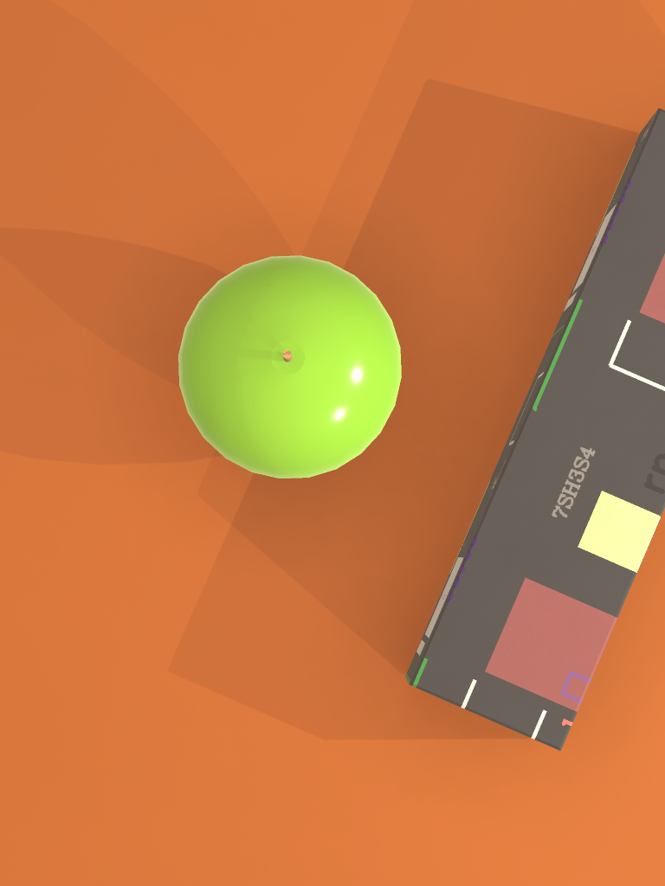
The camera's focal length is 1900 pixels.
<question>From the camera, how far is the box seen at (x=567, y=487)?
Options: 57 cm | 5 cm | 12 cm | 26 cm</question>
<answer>57 cm</answer>
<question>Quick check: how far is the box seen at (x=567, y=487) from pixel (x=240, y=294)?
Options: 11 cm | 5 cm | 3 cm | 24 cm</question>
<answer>11 cm</answer>
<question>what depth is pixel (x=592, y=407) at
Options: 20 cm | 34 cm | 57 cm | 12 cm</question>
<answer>57 cm</answer>
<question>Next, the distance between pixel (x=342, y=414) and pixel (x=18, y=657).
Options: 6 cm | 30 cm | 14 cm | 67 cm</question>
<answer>14 cm</answer>
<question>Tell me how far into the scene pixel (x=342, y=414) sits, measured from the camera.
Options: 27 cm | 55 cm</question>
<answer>55 cm</answer>
